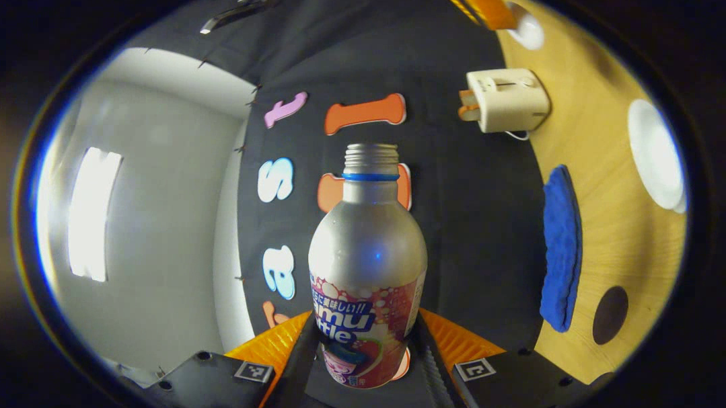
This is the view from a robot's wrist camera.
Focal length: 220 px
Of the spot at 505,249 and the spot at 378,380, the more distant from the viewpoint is the spot at 505,249.
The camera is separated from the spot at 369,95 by 65.2 cm.
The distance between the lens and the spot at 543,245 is 37.4 cm.
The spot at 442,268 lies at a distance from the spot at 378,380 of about 41.4 cm.
